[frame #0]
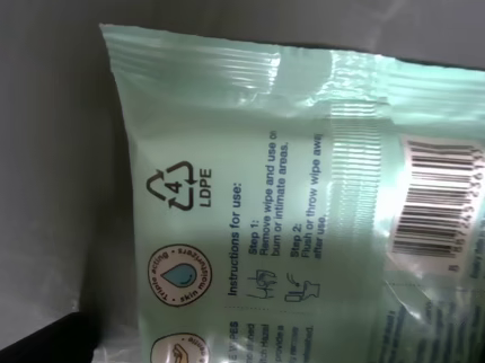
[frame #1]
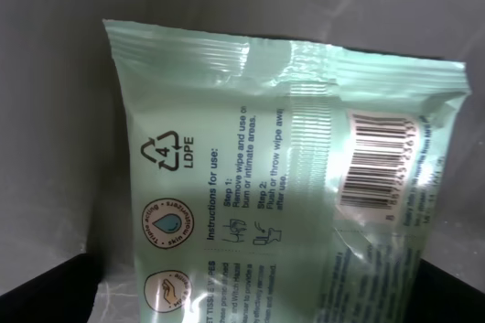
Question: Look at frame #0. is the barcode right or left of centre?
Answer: Right

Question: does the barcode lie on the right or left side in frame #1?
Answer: Right

